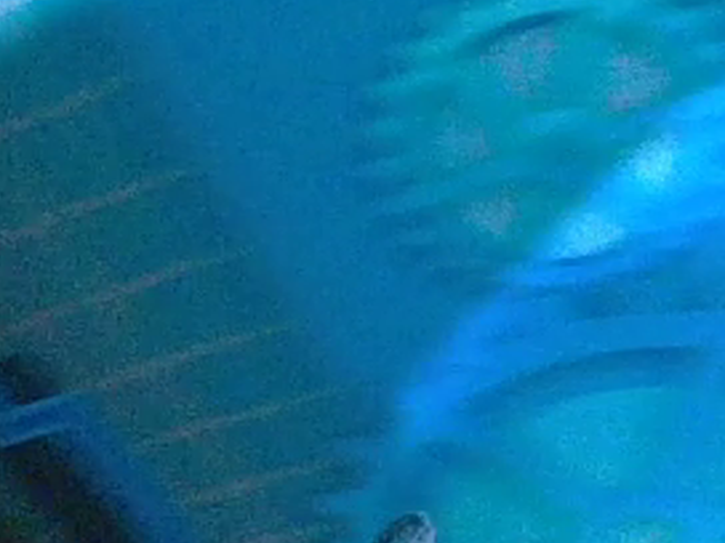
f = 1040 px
Input: For this image, is the camera closer to point [190, 392] or not, when compared with point [129, 139]?
Output: No.
Input: Q: distance between point [233, 155] and point [542, 528] (cm)? Just the number.
Output: 22.1
Input: Nearer to camera: point [193, 99], or point [542, 528]?
Output: point [193, 99]
Input: Please tell me the depth of point [529, 78] as seen from the camera. Answer in cm. Just the number.
Output: 32.8
